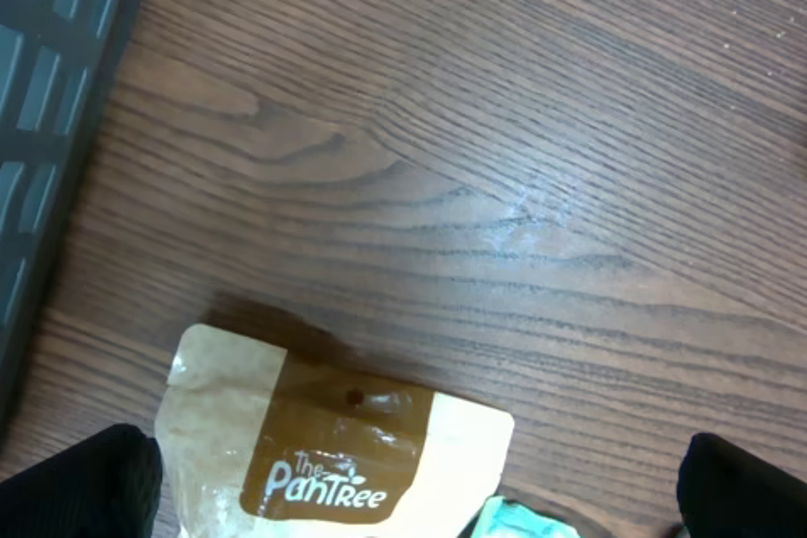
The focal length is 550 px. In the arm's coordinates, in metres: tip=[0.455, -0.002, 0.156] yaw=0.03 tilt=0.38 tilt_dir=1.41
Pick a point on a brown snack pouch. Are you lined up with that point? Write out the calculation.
Brown snack pouch: at (334, 464)
Spot straight below the gripper: (383, 308)
Error right in the image ≈ -0.021 m
Error up in the image ≈ -0.060 m
Image right, in the arm's axes = (cos(yaw), sin(yaw)) = (cos(0.03), sin(0.03)) = (1.000, 0.030)
Image up, in the arm's axes = (-sin(yaw), cos(yaw)) = (-0.030, 1.000)
Move = error right × image right + error up × image up = -0.021 × (1.000, 0.030) + (-0.060) × (-0.030, 1.000) = (-0.019, -0.061) m
New position = tip + move = (0.455, -0.002) + (-0.019, -0.061) = (0.436, -0.063) m
Distance to move = √((-0.019)² + (-0.061)²) = 0.064 m
Lined up (within 0.02 m)? 0.064 ≥ 0.02, so no
